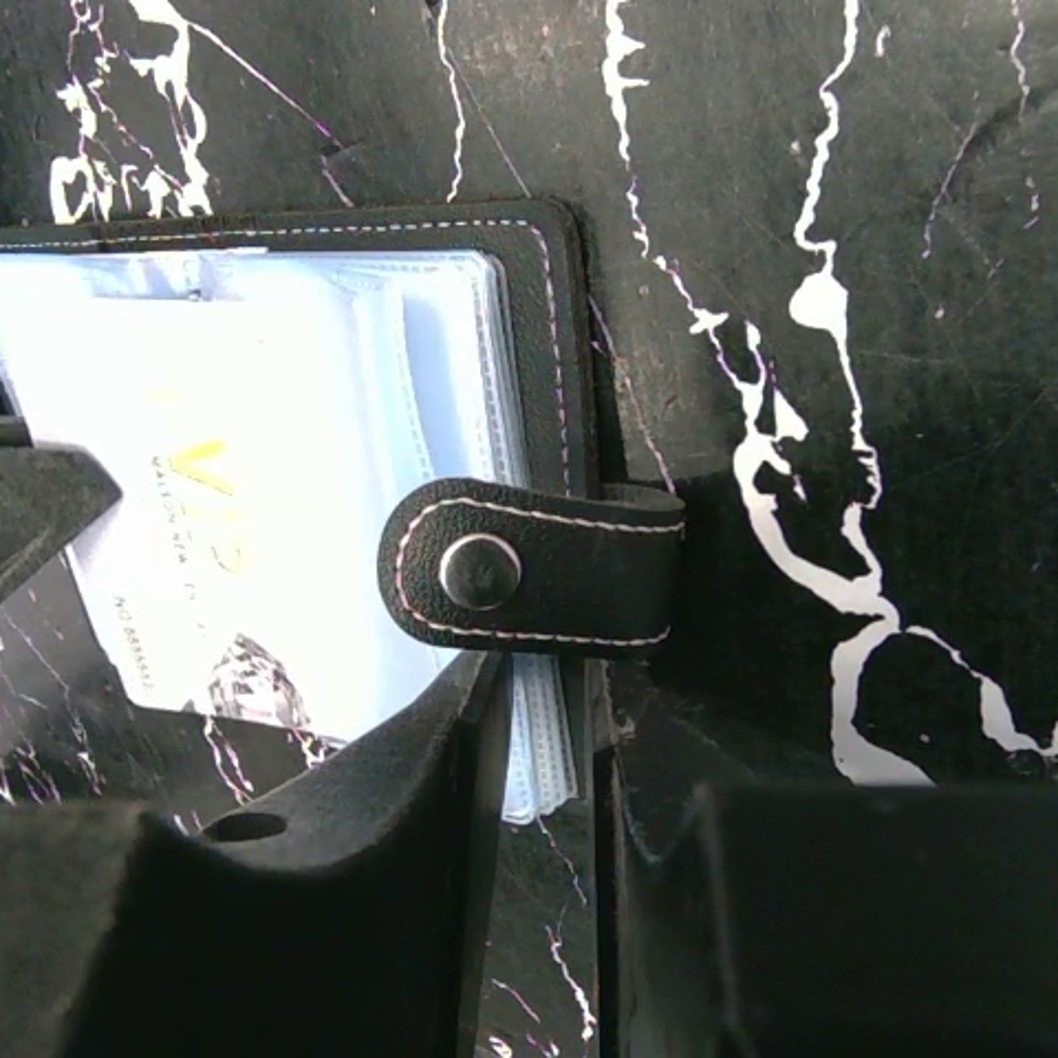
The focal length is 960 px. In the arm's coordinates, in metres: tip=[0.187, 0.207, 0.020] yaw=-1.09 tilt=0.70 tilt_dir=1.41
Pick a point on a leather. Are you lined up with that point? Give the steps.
Leather: pixel (600, 549)
Where the gripper would land, going straight down: (542, 651)
Gap right in the picture ≈ 0.016 m
Gap up in the picture ≈ 0.027 m
Picture right, in the arm's axes = (cos(yaw), sin(yaw)) = (cos(-1.09), sin(-1.09)) = (0.462, -0.887)
Picture up, in the arm's axes = (-sin(yaw), cos(yaw)) = (0.887, 0.462)
Move = gap right × picture right + gap up × picture up = 0.016 × (0.462, -0.887) + 0.027 × (0.887, 0.462) = (0.031, -0.002) m
Goal = tip + move = (0.187, 0.207) + (0.031, -0.002) = (0.218, 0.205) m
Distance to move = √(0.031² + (-0.002)²) = 0.031 m
Lined up (within 0.02 m)? 0.031 ≥ 0.02, so no
